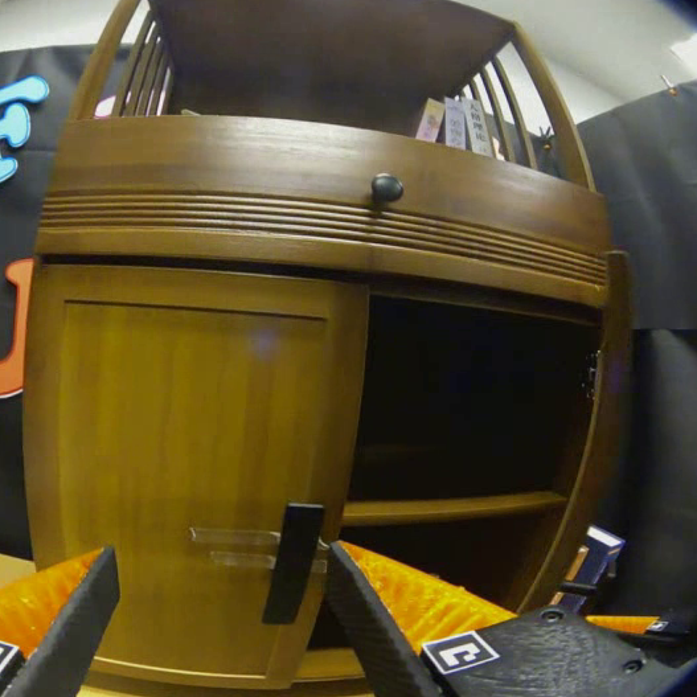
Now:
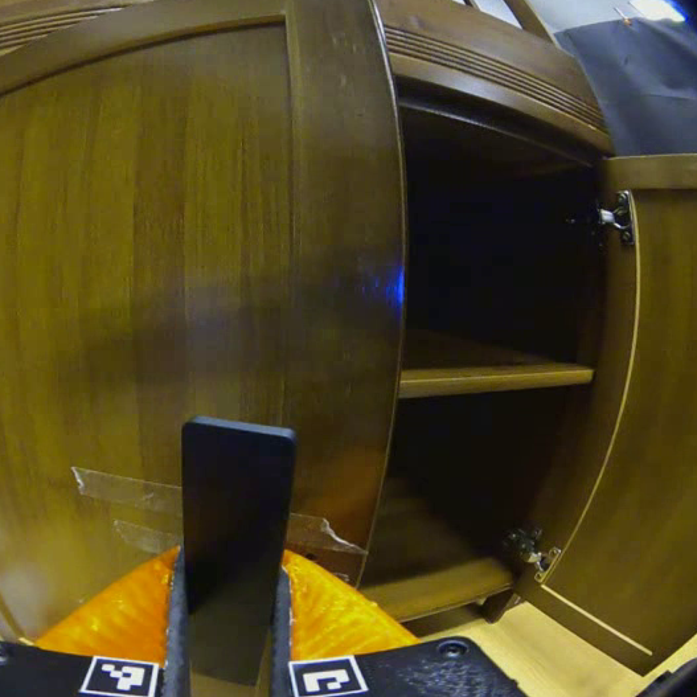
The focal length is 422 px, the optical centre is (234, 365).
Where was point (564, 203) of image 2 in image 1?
[565, 352]
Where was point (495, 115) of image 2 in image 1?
[497, 294]
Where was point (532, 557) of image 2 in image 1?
hidden
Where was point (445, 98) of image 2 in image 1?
[454, 288]
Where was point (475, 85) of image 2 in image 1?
[484, 271]
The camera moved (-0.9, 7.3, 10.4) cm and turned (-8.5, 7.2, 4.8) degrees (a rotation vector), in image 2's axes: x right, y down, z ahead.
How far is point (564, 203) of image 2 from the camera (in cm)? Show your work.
In image 1: (565, 352)
Lens distortion: too large to triangulate
Estimated depth ~ 28.1 cm
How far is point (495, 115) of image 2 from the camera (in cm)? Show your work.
In image 1: (497, 294)
Lens distortion: too large to triangulate
Estimated depth ~ 20.5 cm
